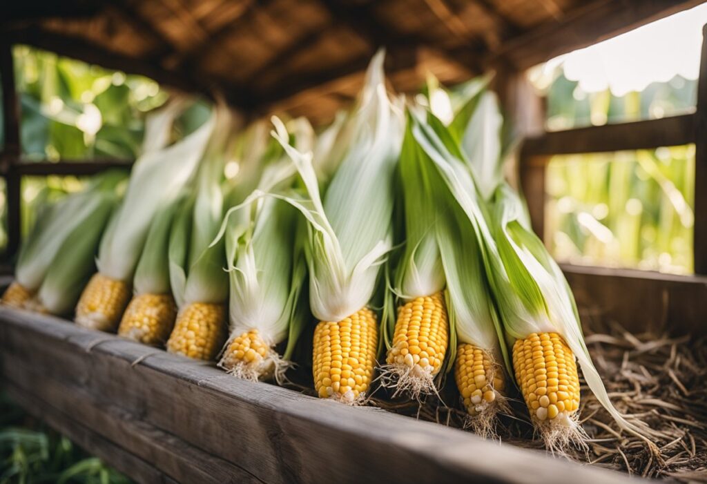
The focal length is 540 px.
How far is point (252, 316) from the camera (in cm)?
48.4
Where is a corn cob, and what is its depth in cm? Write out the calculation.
Location: (419, 342)
Opposite edges: (409, 389), (429, 296)
Span in the image = sqrt((429 - 409)^2 + (389 - 296)^2) = 95 px
True span ≈ 7.5 cm
Distance from the camera = focal length * true span / span in the image = 540 * 7.5 / 95 = 42.6 cm
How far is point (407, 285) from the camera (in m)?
0.48
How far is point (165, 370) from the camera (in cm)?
46.5
